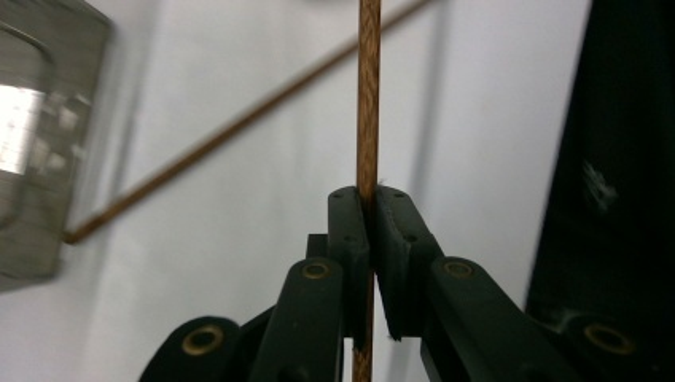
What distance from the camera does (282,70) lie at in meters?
0.18

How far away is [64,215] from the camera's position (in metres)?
0.18

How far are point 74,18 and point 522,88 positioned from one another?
0.22 metres

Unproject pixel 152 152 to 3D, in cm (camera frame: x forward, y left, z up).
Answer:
(18.3, 9.9, 2.1)

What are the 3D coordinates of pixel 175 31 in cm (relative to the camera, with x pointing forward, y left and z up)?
(18.6, 8.8, 8.7)

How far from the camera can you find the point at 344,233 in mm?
81

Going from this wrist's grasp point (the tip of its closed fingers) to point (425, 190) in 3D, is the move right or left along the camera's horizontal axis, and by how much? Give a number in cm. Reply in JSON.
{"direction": "right", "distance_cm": 3.2}

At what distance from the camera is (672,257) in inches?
9.21

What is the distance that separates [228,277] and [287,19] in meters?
0.14

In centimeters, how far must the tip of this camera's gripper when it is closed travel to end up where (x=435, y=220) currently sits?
5.9

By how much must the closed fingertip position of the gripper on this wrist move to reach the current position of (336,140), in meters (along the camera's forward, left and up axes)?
(0.056, 0.010, 0.032)

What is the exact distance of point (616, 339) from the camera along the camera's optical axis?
0.178 feet

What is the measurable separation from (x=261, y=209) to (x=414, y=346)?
9.7 cm

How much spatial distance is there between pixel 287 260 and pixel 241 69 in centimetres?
10.1

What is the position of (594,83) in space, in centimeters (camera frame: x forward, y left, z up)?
(21.9, -16.4, 6.9)

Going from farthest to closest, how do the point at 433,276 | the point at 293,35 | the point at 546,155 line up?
the point at 293,35 > the point at 546,155 > the point at 433,276

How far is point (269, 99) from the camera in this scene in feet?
0.58

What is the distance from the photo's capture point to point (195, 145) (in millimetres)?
180

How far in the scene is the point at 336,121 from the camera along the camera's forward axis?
6.69 inches

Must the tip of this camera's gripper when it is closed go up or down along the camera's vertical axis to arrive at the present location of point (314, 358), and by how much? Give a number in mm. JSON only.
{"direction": "down", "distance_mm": 16}

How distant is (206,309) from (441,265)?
14.1 centimetres

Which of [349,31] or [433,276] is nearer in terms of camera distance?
[433,276]

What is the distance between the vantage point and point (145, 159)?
7.22 inches

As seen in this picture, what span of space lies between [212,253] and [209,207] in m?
0.02

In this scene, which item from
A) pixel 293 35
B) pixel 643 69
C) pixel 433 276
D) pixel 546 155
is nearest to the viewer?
pixel 433 276

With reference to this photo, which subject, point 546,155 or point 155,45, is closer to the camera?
point 546,155

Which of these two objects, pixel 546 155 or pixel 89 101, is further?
pixel 89 101
